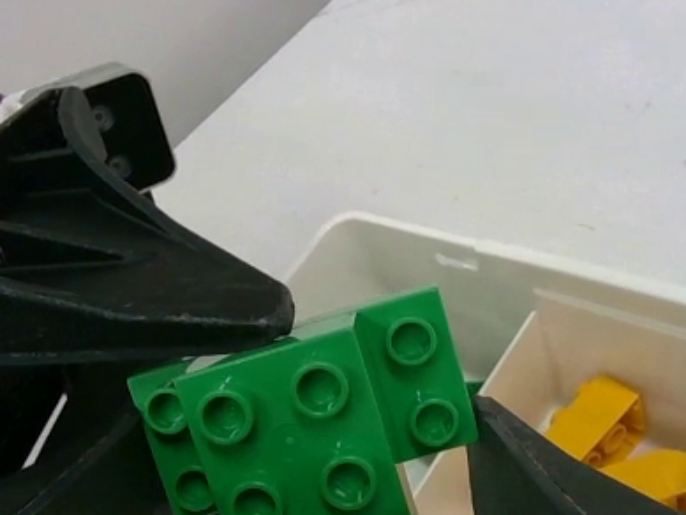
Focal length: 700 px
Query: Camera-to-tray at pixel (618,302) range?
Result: The depth is 24.5 cm.
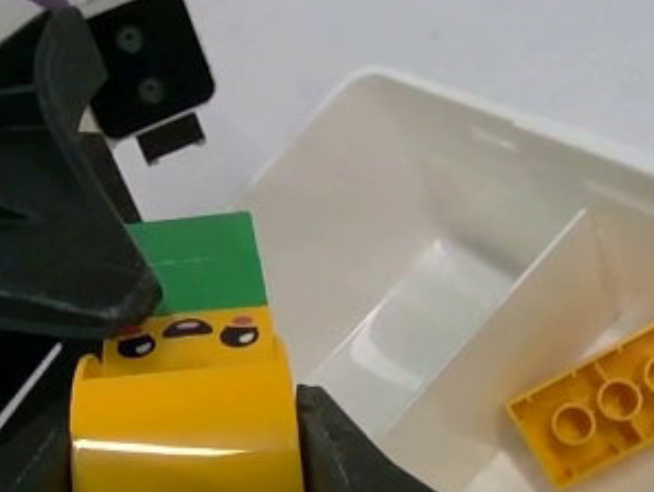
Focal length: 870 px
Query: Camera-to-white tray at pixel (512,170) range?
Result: The depth is 30.8 cm.
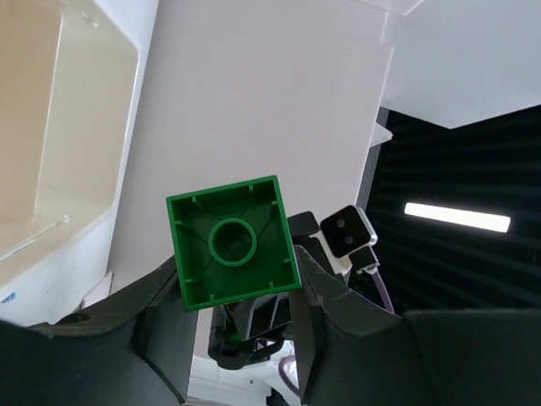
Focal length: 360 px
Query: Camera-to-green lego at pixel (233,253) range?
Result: The depth is 11.5 cm.
